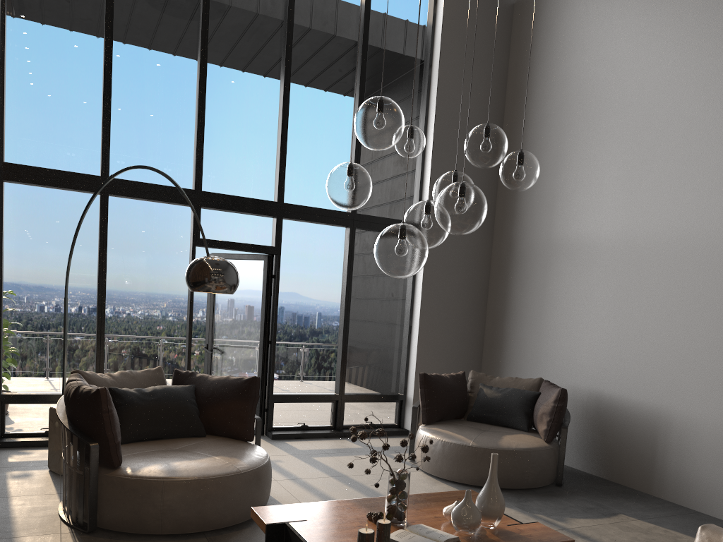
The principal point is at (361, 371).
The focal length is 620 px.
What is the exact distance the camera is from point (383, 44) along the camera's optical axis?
6.91 meters

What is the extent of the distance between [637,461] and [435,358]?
2.59m

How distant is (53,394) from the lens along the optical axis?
19.0 ft

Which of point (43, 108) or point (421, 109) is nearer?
point (43, 108)

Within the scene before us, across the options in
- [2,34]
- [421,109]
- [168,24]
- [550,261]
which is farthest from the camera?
[421,109]

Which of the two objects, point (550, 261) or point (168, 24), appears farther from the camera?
point (550, 261)

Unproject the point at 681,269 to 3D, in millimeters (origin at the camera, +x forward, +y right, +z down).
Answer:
(5257, 2724, -871)

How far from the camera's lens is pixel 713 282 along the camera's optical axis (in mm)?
4998

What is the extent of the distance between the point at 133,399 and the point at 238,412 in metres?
0.76

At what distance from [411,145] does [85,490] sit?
2781 millimetres

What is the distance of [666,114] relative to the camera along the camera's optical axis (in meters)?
5.41

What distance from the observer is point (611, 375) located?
5.90 meters

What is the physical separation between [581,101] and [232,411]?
4.73 m

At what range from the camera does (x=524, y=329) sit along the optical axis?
23.0 feet

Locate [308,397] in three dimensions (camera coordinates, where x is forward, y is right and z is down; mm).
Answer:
(6913, -596, 292)

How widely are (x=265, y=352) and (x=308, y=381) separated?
0.62m

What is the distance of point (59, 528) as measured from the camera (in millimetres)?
3778

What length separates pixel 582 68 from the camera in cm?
630

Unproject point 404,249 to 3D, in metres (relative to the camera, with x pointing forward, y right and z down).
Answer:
(2.60, 0.18, -0.51)

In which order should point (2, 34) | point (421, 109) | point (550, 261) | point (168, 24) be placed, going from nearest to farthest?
point (2, 34), point (168, 24), point (550, 261), point (421, 109)

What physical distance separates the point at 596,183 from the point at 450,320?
2.21 meters

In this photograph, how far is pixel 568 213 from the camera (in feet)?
21.1
